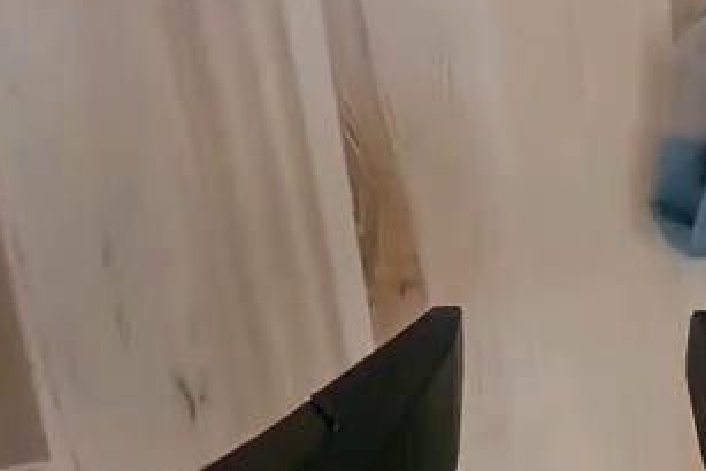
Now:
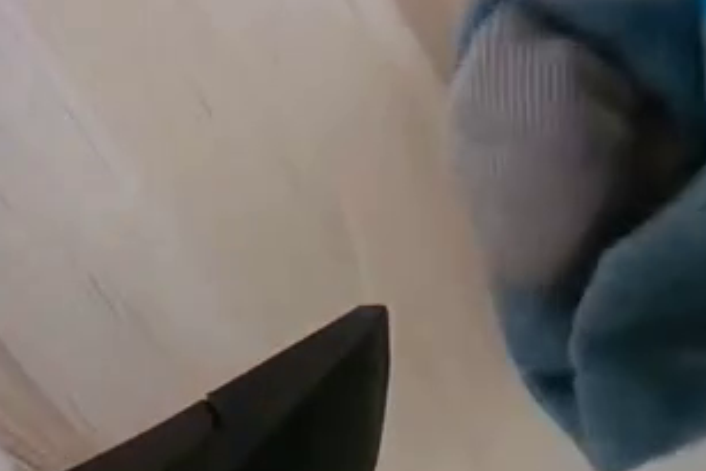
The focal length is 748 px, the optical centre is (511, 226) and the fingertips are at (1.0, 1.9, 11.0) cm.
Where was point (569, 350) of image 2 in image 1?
out of view
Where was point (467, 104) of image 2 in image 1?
out of view
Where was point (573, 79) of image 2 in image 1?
out of view
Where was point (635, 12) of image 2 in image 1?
out of view
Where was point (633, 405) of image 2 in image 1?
out of view
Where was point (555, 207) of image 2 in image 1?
out of view
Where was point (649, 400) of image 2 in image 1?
out of view
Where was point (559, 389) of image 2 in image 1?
[669, 214]
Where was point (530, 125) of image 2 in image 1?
out of view
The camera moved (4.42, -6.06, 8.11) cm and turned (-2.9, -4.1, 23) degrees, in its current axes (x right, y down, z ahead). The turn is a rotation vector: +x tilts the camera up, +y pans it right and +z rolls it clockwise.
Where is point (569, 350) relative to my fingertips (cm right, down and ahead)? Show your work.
Same point in image 1: out of view, so can't triangulate
Depth by eye ≈ 11.1 cm
Right of the camera = (x − centre x) × depth / focal length = (569 − 511) × 11.1 / 748 = 0.9 cm
Down from the camera = (y − centre y) × depth / focal length = (350 − 226) × 11.1 / 748 = 1.8 cm
Offset = (right, down, depth) − fingertips = (0.9, 1.8, 11.1) − (1.0, 1.9, 11.0) = (-0.1, -0.1, 0.1) cm
Would closing now pinch that exact spot? yes
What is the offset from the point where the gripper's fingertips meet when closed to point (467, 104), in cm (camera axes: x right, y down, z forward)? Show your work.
Same point in image 1: out of view, so can't triangulate
Depth by eye ≈ 10.7 cm
Right of the camera = (x − centre x) × depth / focal length = (467 − 511) × 10.7 / 748 = -0.6 cm
Down from the camera = (y − centre y) × depth / focal length = (104 − 226) × 10.7 / 748 = -1.7 cm
Offset = (right, down, depth) − fingertips = (-0.6, -1.7, 10.7) − (1.0, 1.9, 11.0) = (-1.6, -3.6, -0.3) cm
Would closing now pinch that exact spot? no
